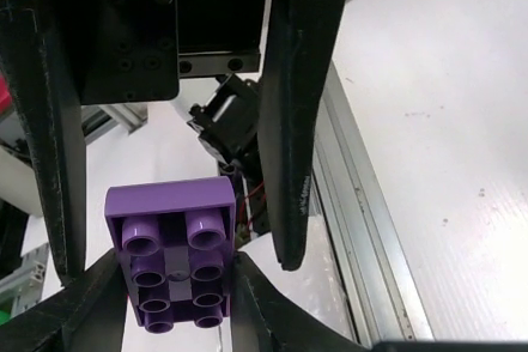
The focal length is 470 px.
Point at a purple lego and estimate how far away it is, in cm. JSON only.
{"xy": [171, 229], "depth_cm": 12.3}
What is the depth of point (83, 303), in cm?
9.7
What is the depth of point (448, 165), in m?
0.466
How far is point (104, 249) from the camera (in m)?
0.754
